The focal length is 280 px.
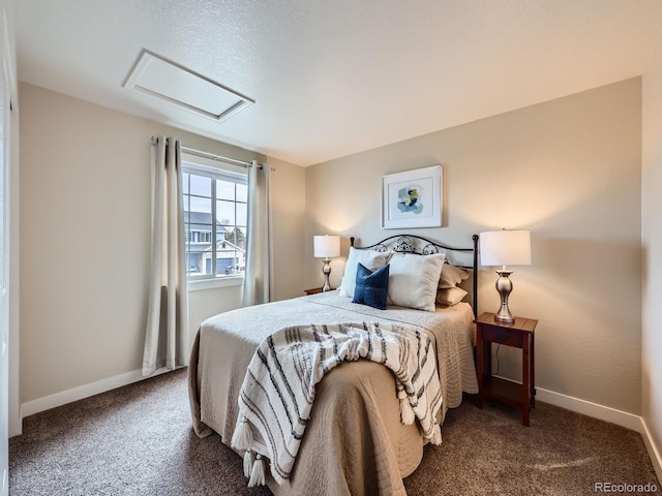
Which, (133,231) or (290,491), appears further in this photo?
(133,231)

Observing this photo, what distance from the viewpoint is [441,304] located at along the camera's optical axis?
2381 mm

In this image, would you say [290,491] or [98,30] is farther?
[98,30]

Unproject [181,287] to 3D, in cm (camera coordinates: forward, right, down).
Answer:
(270, -144, 38)

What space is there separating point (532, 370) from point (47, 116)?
408 centimetres

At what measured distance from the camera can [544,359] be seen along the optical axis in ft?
7.32

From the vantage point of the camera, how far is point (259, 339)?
155 centimetres

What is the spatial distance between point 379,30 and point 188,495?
8.49ft

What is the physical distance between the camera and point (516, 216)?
7.72ft

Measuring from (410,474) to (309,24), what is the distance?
2.42 metres

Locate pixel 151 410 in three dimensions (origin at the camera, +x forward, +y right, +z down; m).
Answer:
(2.11, -1.35, 1.22)

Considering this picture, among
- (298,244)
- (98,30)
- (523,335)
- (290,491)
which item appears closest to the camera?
(290,491)

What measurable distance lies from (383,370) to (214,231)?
260 centimetres

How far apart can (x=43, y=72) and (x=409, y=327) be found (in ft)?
9.74

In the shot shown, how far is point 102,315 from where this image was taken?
237 centimetres

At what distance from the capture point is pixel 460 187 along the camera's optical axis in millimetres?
2652

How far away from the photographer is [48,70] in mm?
1876

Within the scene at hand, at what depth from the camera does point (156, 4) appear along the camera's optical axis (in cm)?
137

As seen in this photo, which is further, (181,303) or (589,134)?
(181,303)

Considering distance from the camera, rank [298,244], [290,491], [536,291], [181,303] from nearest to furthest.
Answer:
[290,491]
[536,291]
[181,303]
[298,244]

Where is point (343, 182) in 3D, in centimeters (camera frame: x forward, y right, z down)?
(362, 17, -85)

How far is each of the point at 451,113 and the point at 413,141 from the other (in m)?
0.57

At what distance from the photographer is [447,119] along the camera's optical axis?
2551mm
